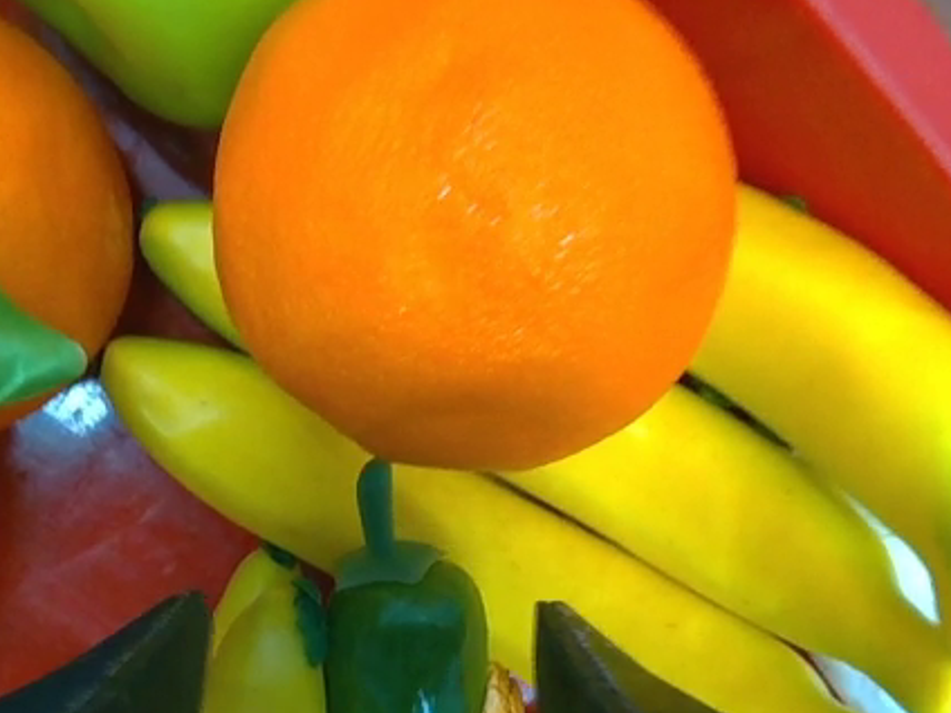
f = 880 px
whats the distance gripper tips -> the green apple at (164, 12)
3.9 inches.
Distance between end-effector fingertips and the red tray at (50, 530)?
3.7 inches.
